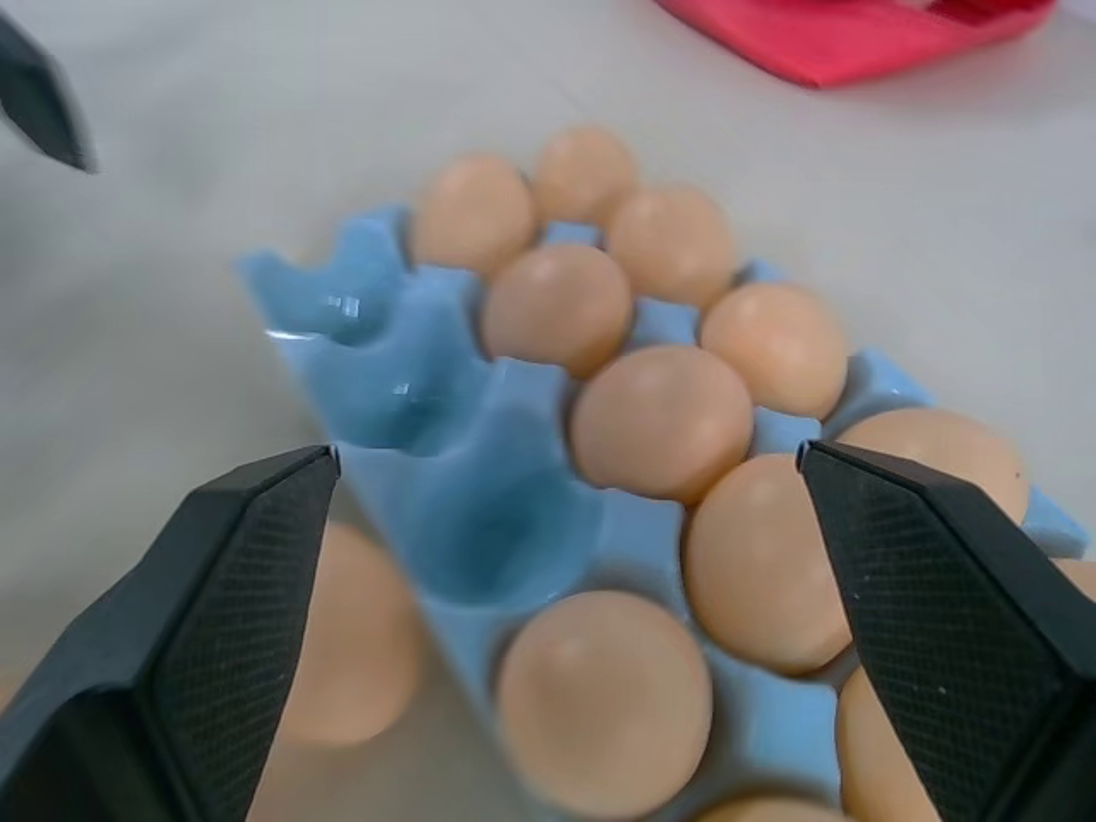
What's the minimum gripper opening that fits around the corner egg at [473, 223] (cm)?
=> It measures about 3.9 cm.
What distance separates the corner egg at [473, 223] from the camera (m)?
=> I'd say 0.215 m.
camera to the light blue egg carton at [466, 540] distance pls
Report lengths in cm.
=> Somewhere near 16.2 cm.
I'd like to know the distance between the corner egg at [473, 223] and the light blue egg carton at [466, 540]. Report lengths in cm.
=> 10.5 cm
